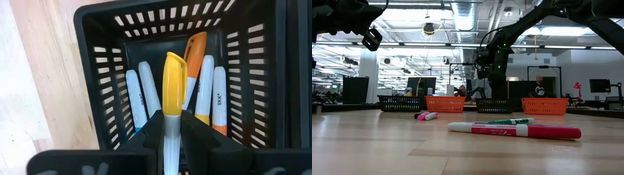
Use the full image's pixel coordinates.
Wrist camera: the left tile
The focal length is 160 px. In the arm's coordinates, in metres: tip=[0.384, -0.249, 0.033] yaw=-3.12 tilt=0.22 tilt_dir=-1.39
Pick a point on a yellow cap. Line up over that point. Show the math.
Yellow cap: pixel (174, 83)
Where the gripper would land: (171, 115)
Error right in the image ~ 0.000 m
Error up in the image ~ 0.023 m
Image right, in the arm's axes = (cos(yaw), sin(yaw)) = (cos(-3.12), sin(-3.12)) = (-1.000, -0.022)
Image up, in the arm's axes = (-sin(yaw), cos(yaw)) = (0.022, -1.000)
Move = error right * image right + error up * image up = 0.000 * (-1.000, -0.022) + 0.023 * (0.022, -1.000) = (0.001, -0.023) m
Target = tip + move = (0.384, -0.249) + (0.001, -0.023) = (0.385, -0.272) m
Distance to move = sqrt(0.001**2 + (-0.023)**2) = 0.023 m
Lined up to begin with (within 0.02 m)? 0.023 >= 0.02, so no
